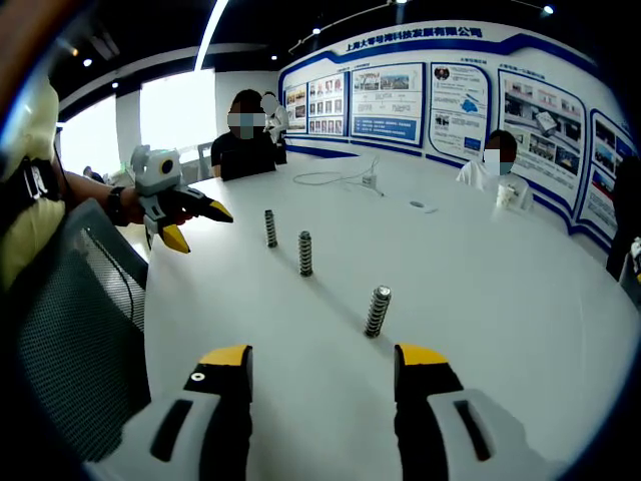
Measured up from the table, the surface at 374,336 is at 0 mm.
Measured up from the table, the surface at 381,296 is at 56 mm.
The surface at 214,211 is 64 mm above the table.
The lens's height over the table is 172 mm.
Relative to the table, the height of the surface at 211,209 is 68 mm.
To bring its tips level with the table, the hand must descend 53 mm.
